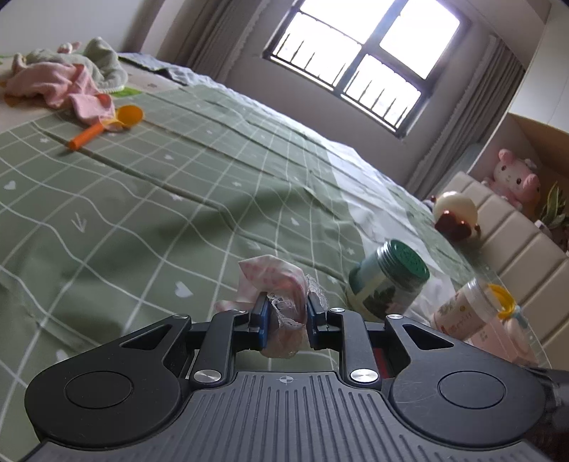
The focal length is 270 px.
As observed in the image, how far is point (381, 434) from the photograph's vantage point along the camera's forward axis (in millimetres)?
39

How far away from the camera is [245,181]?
36.1 centimetres

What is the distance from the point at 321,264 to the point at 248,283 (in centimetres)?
17.8

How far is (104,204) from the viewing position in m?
0.190

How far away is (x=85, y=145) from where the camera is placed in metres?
0.240

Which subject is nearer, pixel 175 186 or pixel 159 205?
pixel 159 205

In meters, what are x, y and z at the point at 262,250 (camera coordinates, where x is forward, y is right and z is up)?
(0.284, -0.025, -0.017)

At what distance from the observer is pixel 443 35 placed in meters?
1.594

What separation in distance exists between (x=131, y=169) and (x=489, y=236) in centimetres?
131.0

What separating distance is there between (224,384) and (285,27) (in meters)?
2.394

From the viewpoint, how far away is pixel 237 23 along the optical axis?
61.22 inches

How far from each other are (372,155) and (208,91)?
172.0cm

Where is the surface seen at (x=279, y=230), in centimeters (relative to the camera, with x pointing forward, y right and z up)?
(33.5, -0.9, 0.5)

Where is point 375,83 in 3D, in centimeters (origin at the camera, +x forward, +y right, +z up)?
(192.2, 76.2, 129.3)

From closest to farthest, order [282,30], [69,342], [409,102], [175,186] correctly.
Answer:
[69,342] < [175,186] < [282,30] < [409,102]

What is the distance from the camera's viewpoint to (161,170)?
0.922 feet

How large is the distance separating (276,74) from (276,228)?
2007 mm

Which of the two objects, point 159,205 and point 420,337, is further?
point 159,205

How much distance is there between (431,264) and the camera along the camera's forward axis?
1.910 ft

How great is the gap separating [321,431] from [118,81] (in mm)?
656

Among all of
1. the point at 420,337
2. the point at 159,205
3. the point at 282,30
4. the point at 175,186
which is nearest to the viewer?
the point at 420,337

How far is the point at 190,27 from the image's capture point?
4.916ft

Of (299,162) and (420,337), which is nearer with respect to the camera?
(420,337)
